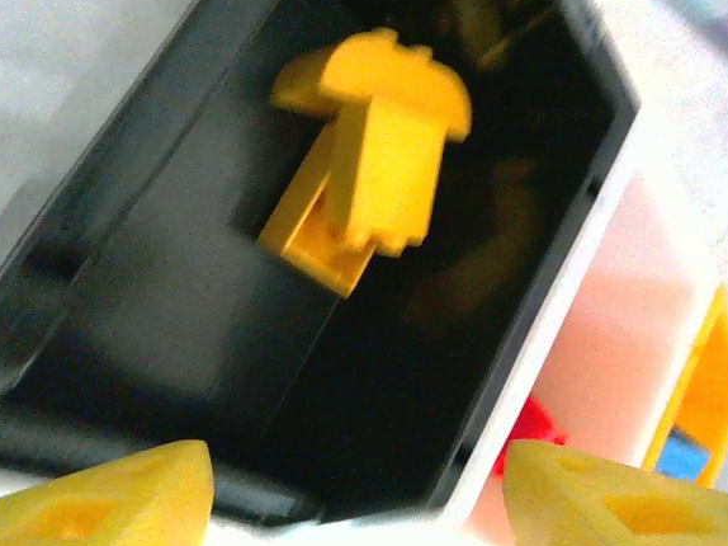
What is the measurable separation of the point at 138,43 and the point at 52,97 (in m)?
0.03

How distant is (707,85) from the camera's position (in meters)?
0.37

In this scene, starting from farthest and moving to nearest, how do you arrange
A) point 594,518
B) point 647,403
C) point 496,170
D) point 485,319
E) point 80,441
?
1. point 647,403
2. point 496,170
3. point 485,319
4. point 80,441
5. point 594,518

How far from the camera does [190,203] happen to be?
0.16 metres

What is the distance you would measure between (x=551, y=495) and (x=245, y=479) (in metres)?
0.09

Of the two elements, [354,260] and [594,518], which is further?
[354,260]

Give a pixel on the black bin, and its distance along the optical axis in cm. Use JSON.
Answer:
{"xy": [145, 352], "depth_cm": 15.7}

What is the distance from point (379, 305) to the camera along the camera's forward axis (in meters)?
0.18

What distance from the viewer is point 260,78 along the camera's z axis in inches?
6.43

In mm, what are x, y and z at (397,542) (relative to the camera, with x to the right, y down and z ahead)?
(13, 102, 186)

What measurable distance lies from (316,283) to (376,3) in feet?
0.32

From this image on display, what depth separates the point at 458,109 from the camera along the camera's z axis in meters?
0.17

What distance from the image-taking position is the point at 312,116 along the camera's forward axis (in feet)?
0.58

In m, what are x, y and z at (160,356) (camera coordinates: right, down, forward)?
(-0.066, 0.027, 0.160)

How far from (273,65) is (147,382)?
0.11 m

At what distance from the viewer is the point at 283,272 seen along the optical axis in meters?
0.18

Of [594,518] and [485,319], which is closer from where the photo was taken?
[594,518]

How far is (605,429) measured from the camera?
0.737ft
